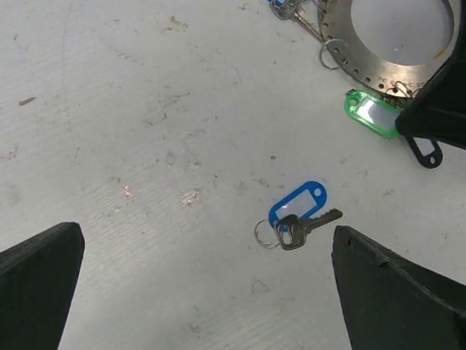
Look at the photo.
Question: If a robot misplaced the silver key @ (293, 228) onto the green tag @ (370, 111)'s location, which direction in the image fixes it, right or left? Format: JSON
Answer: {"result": "left"}

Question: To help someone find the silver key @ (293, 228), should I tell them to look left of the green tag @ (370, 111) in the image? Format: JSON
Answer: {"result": "yes"}

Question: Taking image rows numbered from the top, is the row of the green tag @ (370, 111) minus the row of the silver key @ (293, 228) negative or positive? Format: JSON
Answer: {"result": "negative"}

